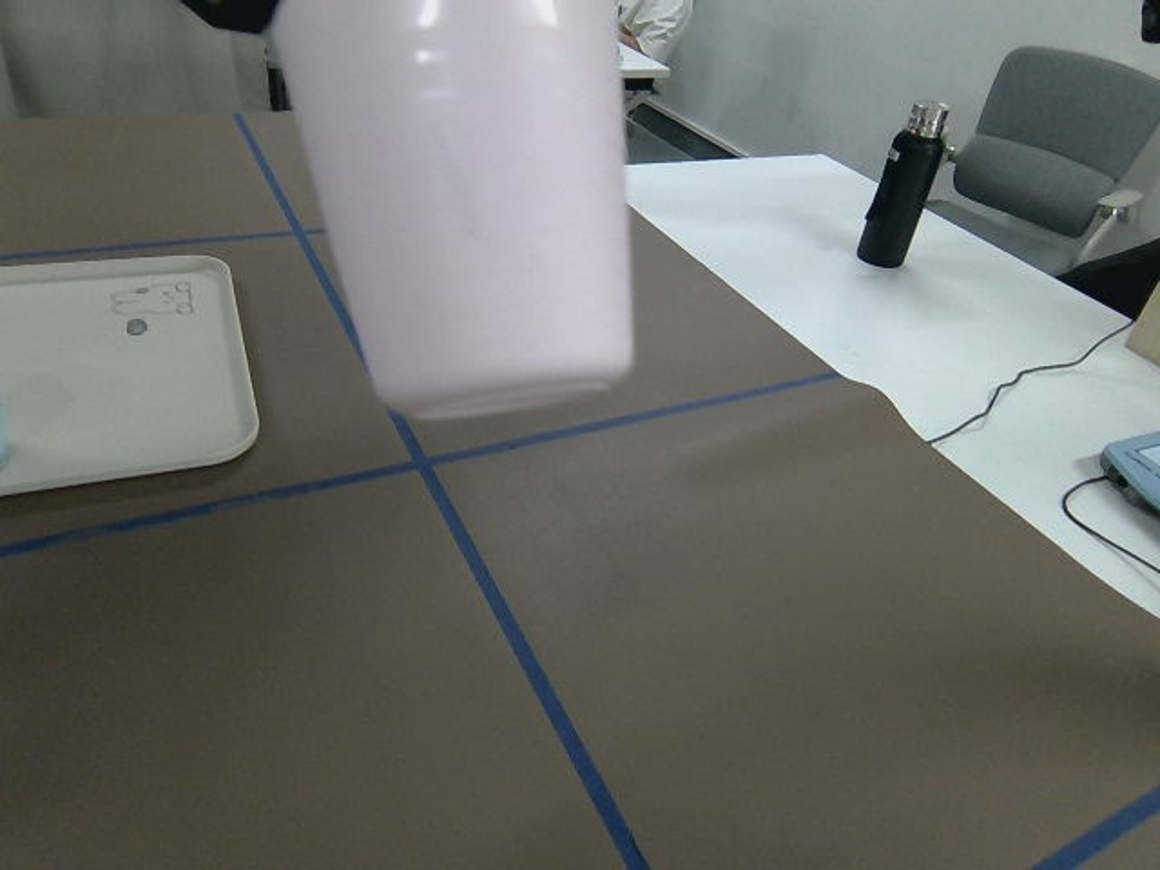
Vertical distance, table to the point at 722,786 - 0.0 centimetres.
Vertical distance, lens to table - 38.7 centimetres.
